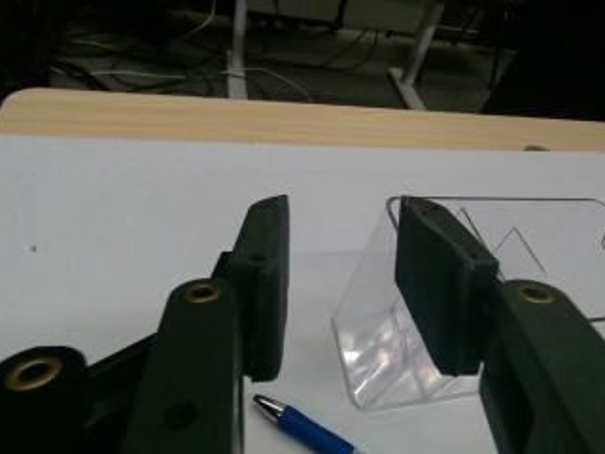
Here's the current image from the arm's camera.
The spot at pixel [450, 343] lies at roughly 3.2 inches from the camera.
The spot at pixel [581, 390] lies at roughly 2.0 inches from the camera.
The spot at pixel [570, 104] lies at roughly 47.0 inches from the camera.
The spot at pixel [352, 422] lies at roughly 8.5 inches from the camera.
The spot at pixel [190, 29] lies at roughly 69.9 inches from the camera.
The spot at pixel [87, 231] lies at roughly 10.4 inches from the camera.
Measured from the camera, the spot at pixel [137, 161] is 12.4 inches away.
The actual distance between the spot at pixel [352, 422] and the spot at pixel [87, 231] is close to 7.8 inches.
